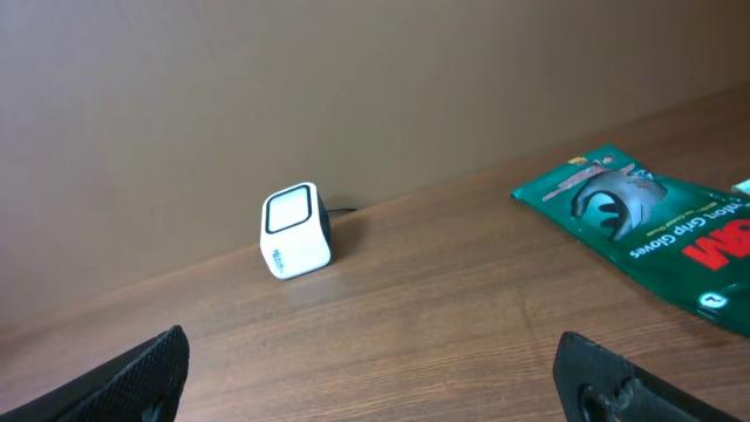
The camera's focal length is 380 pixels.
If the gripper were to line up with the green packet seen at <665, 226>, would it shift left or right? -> Right
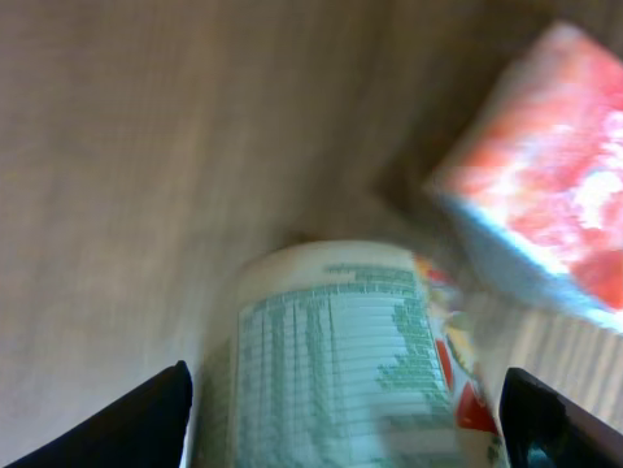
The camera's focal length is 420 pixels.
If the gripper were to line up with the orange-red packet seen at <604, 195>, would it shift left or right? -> Right
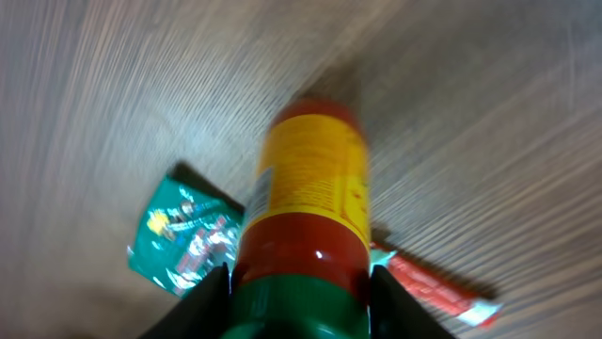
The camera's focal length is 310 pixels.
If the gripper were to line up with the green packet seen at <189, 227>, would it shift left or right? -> Left
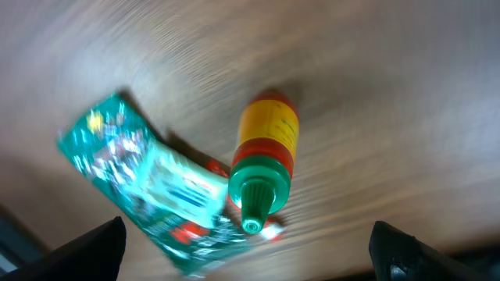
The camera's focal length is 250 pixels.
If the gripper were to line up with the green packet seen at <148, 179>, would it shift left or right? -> Left
